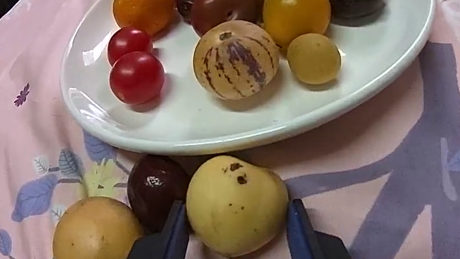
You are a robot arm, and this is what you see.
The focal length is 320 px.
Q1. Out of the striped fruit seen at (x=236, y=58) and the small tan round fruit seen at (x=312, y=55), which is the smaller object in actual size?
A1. small tan round fruit

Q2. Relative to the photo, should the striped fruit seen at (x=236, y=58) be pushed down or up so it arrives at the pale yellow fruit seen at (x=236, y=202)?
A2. down

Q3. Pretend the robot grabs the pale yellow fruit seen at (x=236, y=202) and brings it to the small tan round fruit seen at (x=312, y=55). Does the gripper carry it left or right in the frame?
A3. right

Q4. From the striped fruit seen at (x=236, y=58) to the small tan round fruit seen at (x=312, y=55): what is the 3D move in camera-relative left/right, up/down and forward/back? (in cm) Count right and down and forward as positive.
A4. [+3.6, -0.3, +0.7]

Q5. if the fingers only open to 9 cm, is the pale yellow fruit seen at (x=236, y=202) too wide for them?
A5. No

